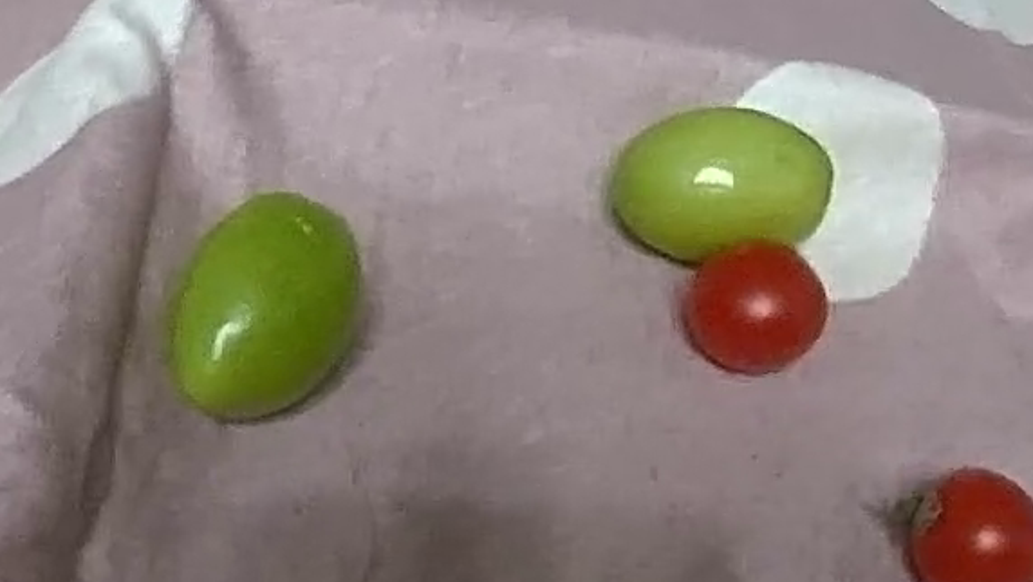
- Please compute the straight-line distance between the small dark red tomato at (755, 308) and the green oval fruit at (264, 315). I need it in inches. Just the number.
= 4.0
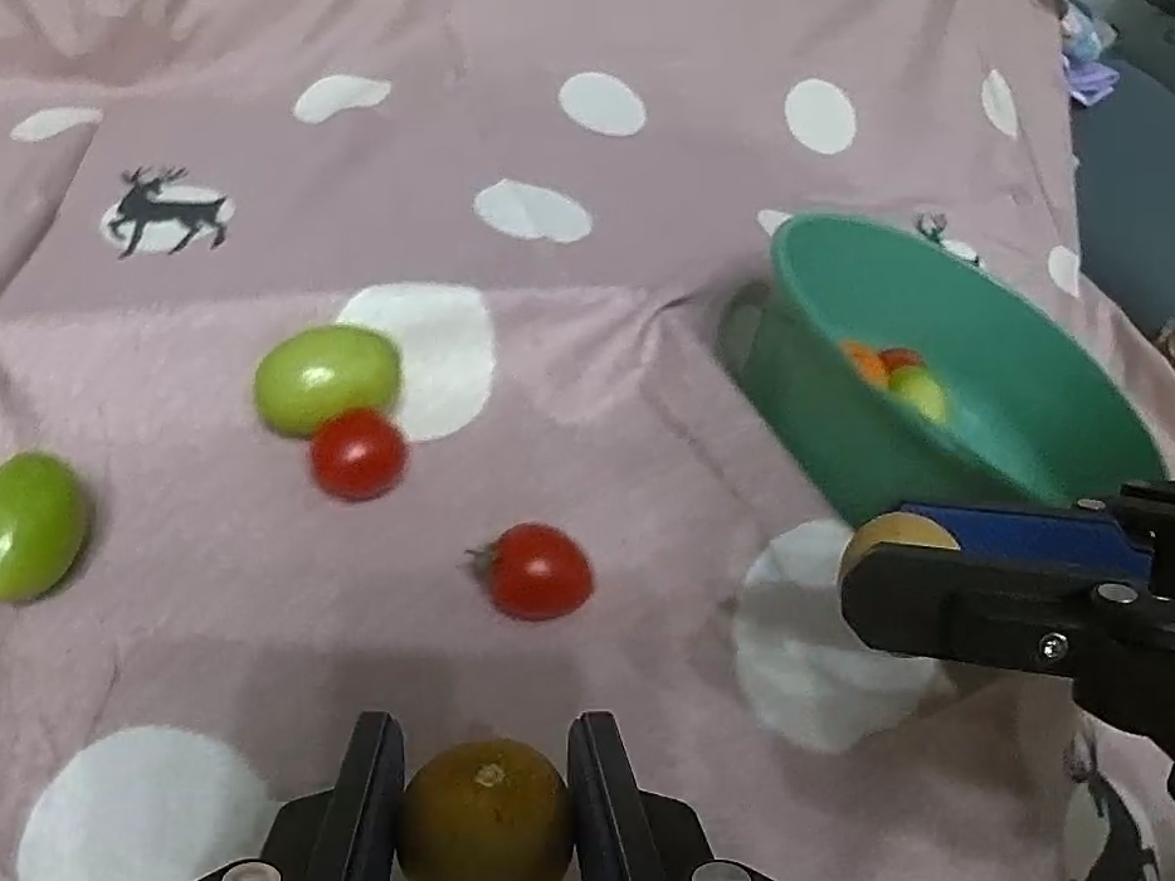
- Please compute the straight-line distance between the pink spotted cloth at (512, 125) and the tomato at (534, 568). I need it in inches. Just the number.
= 15.6
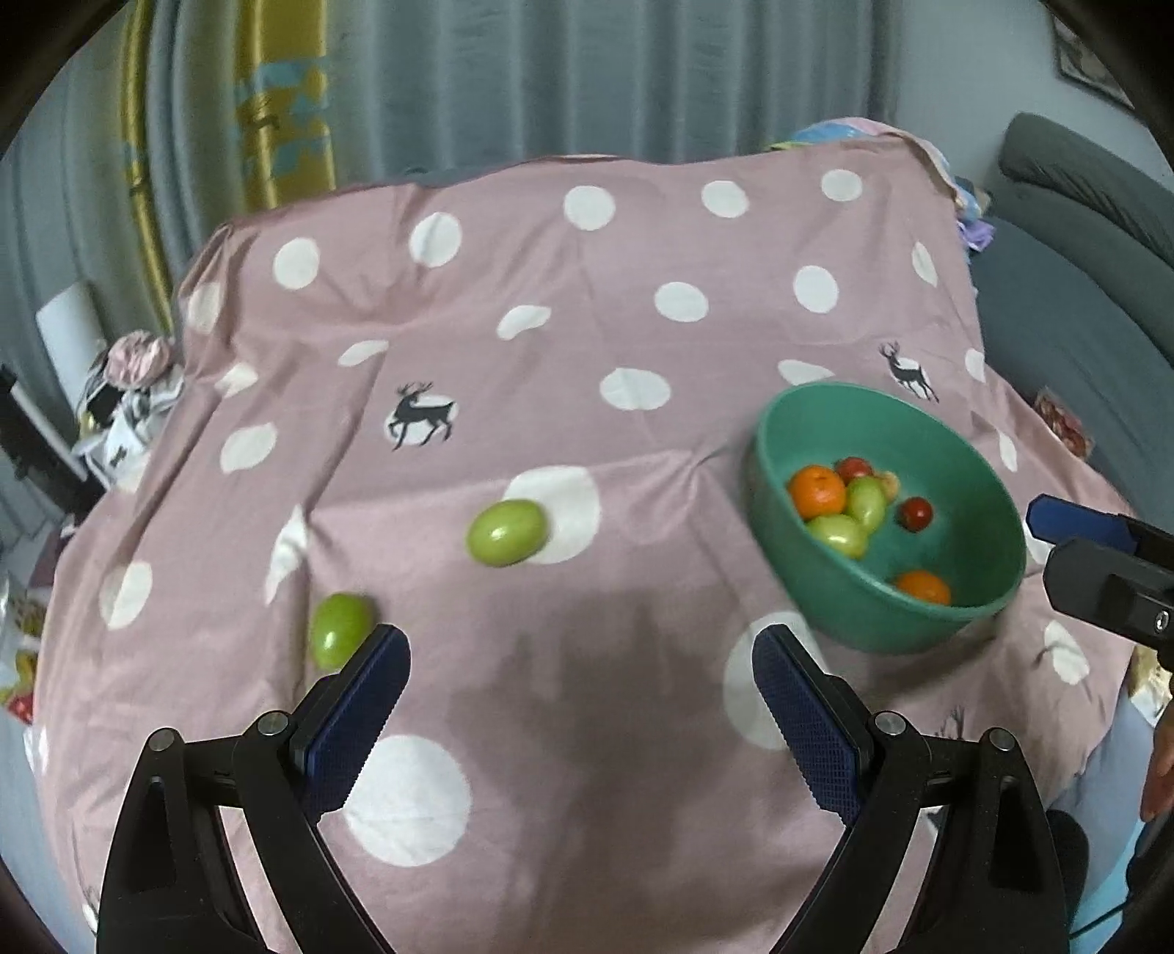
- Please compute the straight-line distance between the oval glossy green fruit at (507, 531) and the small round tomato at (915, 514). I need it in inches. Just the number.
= 11.9
